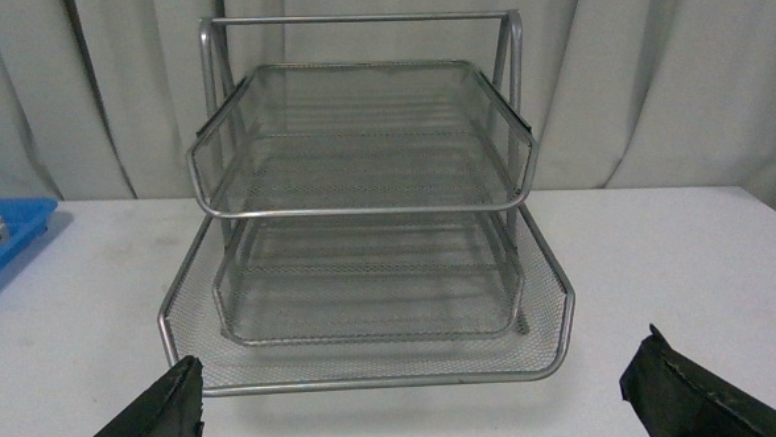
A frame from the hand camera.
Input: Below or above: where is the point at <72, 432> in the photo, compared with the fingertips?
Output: below
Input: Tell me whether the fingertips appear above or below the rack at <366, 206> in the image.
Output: below
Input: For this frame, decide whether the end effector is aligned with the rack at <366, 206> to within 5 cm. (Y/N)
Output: N
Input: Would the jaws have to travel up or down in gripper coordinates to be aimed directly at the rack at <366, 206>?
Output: down
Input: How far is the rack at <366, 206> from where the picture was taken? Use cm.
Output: 38.8 cm
